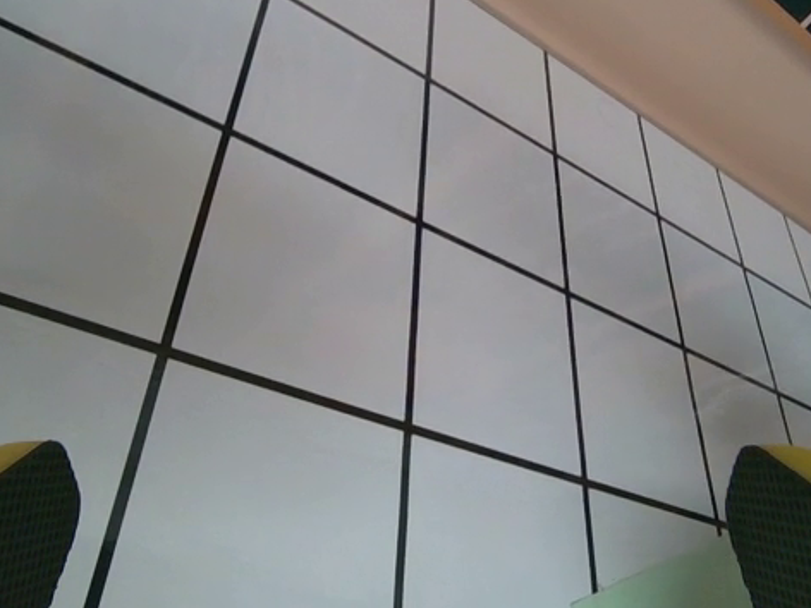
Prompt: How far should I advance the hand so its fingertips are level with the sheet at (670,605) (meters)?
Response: 0.129

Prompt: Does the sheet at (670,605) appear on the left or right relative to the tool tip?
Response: right

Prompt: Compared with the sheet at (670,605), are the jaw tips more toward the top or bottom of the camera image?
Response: top

